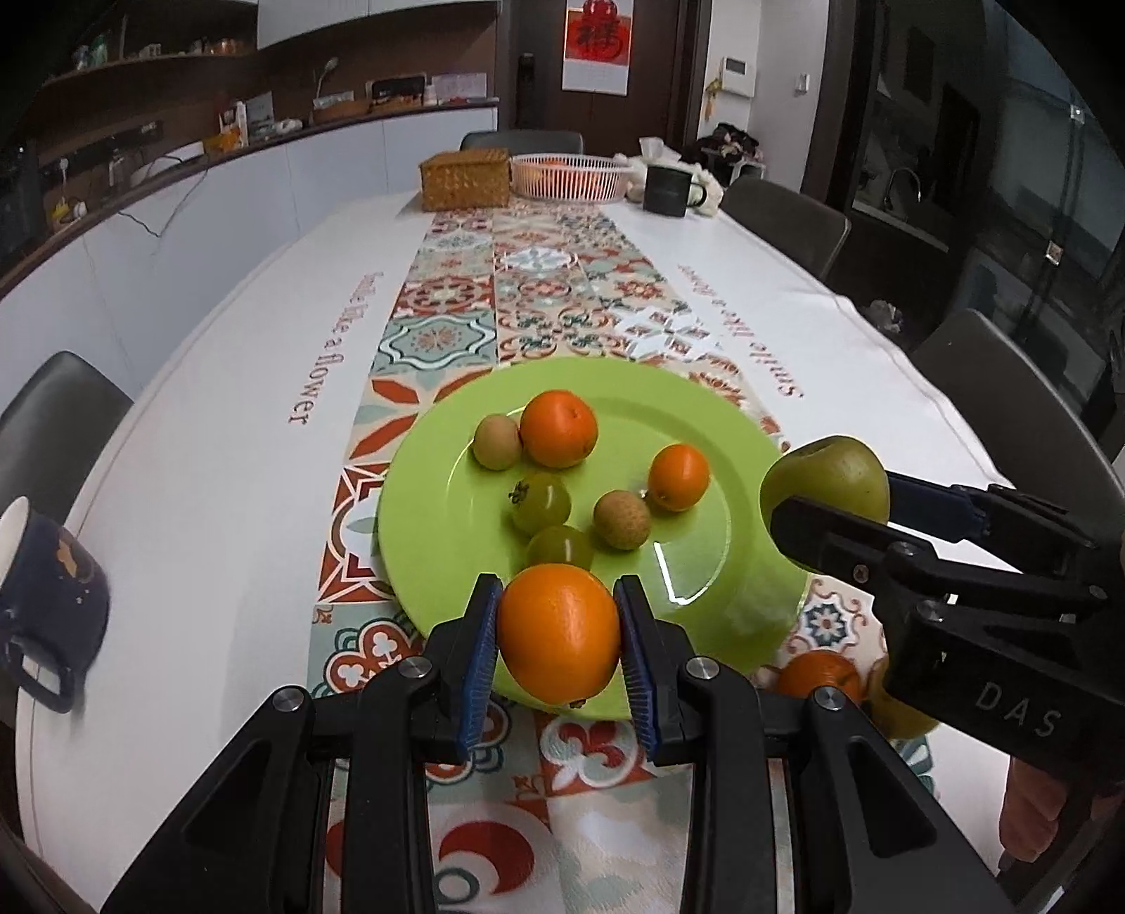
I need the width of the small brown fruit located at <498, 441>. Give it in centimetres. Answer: 2.6
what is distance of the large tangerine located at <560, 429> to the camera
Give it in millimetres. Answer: 211
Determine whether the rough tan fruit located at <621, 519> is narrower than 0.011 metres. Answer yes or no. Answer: No.
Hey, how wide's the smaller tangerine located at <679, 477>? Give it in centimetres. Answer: 3.1
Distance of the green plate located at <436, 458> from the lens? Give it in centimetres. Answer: 22.2
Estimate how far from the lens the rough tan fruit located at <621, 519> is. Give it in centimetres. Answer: 19.0
